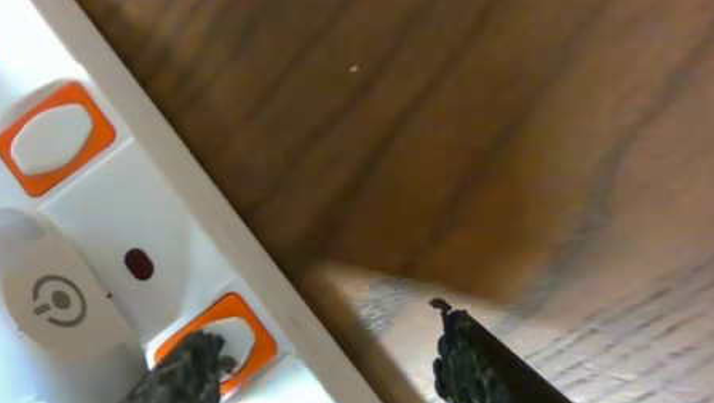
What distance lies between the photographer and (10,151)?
0.325ft

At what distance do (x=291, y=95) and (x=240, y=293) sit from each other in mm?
44

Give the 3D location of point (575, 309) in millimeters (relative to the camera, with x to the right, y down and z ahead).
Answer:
(45, 22, 112)

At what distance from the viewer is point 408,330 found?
11.9cm

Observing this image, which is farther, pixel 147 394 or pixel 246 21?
pixel 246 21

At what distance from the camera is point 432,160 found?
0.365 ft

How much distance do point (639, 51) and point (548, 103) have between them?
0.72 inches

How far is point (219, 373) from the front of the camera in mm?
97

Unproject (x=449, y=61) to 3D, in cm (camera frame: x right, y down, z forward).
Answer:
(1.9, -2.9, 10.7)

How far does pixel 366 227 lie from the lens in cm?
11.6

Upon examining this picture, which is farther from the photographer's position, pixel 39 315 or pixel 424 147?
pixel 424 147

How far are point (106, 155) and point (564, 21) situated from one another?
94mm

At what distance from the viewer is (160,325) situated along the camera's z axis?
10.1 cm

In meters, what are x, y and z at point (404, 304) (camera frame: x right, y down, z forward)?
(0.010, 0.023, 0.118)

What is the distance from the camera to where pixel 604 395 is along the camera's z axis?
4.51 inches

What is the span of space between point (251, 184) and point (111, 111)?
1.35 inches

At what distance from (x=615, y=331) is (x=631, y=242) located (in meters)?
0.019

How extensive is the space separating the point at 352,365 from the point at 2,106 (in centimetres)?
9.3

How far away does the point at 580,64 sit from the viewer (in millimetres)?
103

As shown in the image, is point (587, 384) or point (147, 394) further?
point (587, 384)

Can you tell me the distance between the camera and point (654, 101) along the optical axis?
10.2 cm
